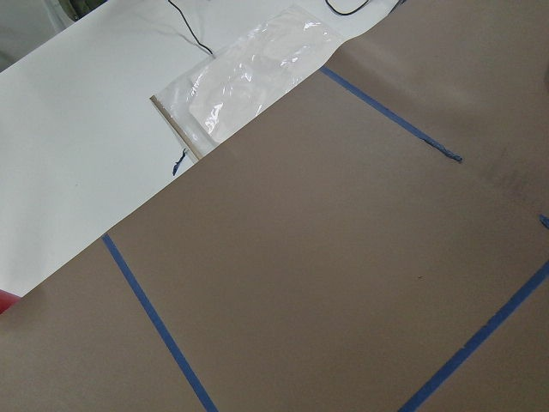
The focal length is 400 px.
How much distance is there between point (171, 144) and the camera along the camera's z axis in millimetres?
743

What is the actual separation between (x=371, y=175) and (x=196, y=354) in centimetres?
30.2

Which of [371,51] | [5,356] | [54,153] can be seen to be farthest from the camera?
[54,153]

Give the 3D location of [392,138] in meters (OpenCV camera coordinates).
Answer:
(0.155, -0.092, 0.528)

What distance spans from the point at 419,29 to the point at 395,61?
0.073m

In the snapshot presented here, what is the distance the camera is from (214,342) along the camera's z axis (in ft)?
1.484

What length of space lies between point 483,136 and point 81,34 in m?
0.926

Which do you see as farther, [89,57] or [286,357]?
[89,57]

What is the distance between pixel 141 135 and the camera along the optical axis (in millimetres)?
771

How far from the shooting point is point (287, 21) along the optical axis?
33.04 inches

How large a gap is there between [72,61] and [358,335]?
2.914ft

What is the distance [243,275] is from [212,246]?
59 mm

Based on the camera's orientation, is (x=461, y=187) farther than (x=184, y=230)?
No

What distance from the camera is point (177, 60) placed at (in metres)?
0.852

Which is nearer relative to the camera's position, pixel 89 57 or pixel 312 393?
pixel 312 393

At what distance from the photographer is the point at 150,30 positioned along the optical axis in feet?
3.017

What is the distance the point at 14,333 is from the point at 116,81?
557 mm

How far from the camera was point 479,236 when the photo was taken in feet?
1.461

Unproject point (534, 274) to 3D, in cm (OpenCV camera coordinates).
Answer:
(27.2, 6.9, 41.5)

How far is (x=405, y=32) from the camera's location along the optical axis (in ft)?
2.011

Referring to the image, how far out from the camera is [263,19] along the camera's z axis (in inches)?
33.82

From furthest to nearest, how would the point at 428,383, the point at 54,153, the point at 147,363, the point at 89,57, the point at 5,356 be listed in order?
the point at 89,57 > the point at 54,153 > the point at 5,356 > the point at 147,363 > the point at 428,383

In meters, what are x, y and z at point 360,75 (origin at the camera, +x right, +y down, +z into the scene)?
(0.127, -0.195, 0.589)
